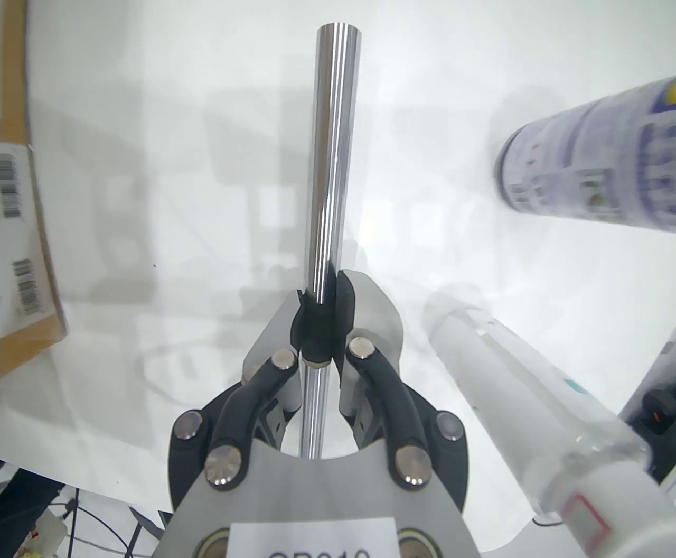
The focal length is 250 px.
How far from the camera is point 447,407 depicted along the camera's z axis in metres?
0.179

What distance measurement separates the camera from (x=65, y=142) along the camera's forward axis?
0.128 m

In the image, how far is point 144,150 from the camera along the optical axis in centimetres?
12.9

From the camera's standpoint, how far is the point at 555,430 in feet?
0.240

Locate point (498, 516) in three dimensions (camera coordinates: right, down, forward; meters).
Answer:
(0.149, 0.203, 0.209)

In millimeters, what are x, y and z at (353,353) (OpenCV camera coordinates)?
(7, 23, 81)

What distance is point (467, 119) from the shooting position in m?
0.119

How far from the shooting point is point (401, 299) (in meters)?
0.153

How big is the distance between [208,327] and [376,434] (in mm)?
133

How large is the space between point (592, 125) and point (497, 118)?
5.4 centimetres

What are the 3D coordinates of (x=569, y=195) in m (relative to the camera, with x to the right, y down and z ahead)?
(0.088, -0.032, 0.086)

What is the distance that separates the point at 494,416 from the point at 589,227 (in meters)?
0.125

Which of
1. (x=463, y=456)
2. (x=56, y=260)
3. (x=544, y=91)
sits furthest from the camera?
(x=56, y=260)

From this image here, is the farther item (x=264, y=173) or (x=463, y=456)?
(x=264, y=173)

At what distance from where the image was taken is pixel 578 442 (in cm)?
6.8

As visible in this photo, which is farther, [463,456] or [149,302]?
[149,302]

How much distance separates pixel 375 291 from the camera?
0.351 feet

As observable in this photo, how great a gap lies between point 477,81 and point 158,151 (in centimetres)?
16.6

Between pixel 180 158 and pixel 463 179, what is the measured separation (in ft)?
0.493

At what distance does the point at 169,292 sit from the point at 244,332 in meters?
0.053

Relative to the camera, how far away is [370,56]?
0.366 ft

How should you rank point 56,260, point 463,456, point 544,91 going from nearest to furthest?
point 463,456, point 544,91, point 56,260

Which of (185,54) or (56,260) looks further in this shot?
(56,260)
